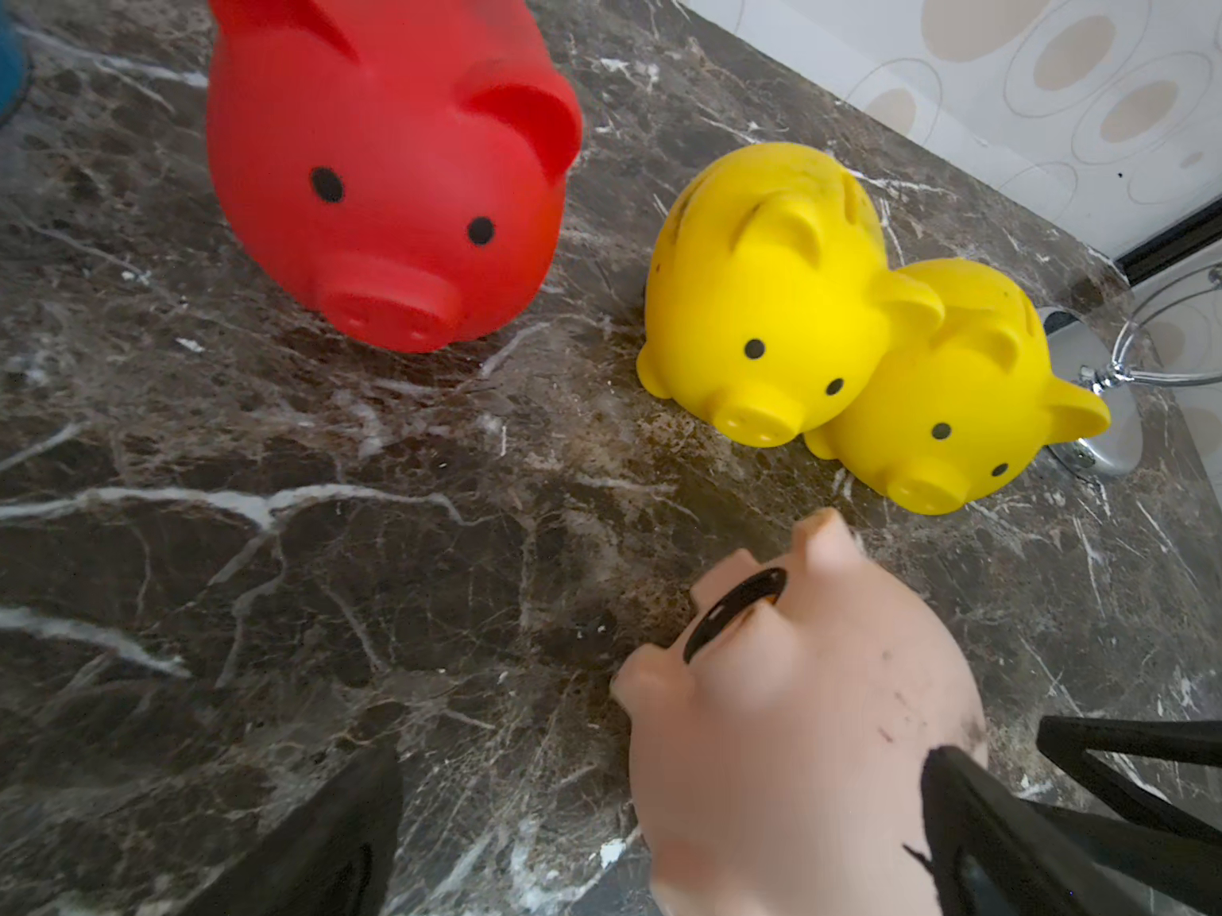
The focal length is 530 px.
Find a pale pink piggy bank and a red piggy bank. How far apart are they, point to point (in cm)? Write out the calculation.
Pale pink piggy bank: at (794, 709), depth ≈ 13.4 cm
Red piggy bank: at (396, 127), depth ≈ 12.9 cm
Offset across the image ≈ 16.5 cm
Depth offset = 13.4 − 12.9 = 0.5 cm
Distance = √(offset across the image² + depth offset²) = √(16.5² + 0.5²) = 16.5 cm
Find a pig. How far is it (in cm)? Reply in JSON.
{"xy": [778, 309], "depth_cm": 18.6}
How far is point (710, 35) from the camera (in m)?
0.384
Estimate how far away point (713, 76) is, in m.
0.368
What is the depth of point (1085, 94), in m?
0.500
